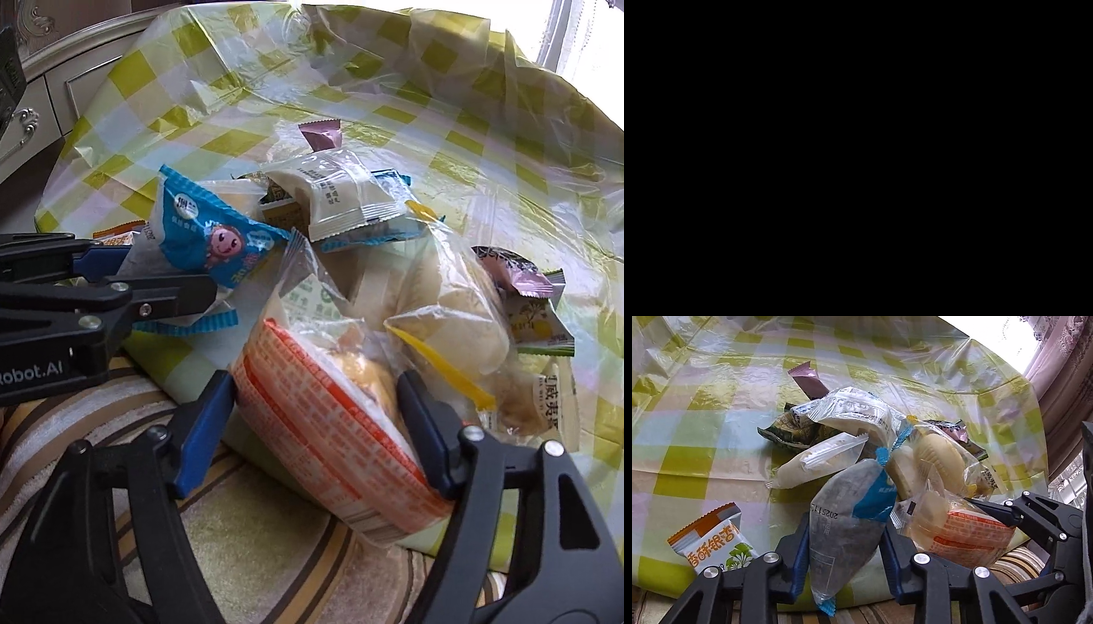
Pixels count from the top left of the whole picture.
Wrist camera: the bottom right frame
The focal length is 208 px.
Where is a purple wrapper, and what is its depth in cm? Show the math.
Pixel: (808, 382)
Edge pixels: (800, 388), (818, 375)
Size in pixels = sqrt((818 - 800)^2 + (388 - 375)^2) = 22 px
Real size: about 2.3 cm
Depth = focal length * real size / size in pixels = 208 * 2.3 / 22 = 21.7 cm
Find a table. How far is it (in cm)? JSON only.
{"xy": [680, 383], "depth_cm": 20.4}
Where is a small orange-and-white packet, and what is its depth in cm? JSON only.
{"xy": [714, 542], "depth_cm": 10.1}
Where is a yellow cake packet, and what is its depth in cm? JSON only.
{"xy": [940, 461], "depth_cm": 18.4}
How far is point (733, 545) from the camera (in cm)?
10.4
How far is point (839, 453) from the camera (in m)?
0.145
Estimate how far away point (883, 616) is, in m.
0.119
